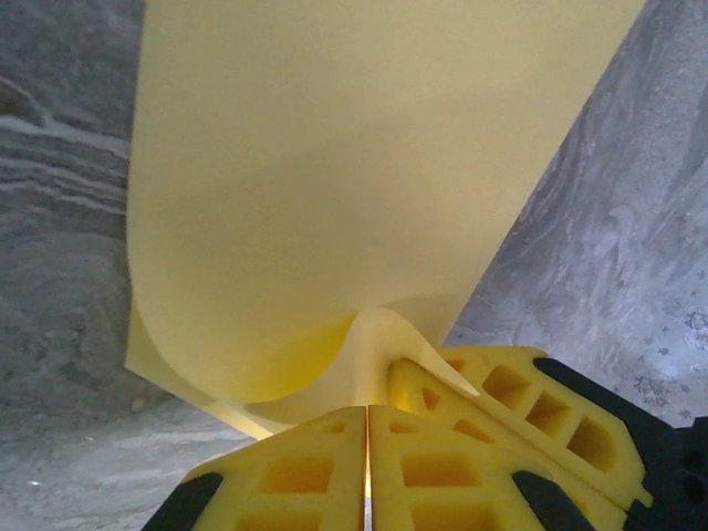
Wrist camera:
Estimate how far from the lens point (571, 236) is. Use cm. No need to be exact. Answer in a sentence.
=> The z-distance from the camera to point (571, 236) is 17 centimeters.
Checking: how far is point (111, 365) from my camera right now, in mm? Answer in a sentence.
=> In this image, the depth of point (111, 365) is roughly 70 millimeters.
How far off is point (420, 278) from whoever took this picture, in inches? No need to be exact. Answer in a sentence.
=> The camera sees point (420, 278) at a depth of 5 inches.
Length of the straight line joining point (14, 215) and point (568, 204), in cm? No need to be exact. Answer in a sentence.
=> In the real scene, point (14, 215) and point (568, 204) are separated by 15 centimeters, point to point.
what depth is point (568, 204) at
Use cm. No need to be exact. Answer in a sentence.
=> Point (568, 204) appears at a camera distance of 15 centimeters.
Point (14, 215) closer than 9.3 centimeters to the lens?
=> Yes.
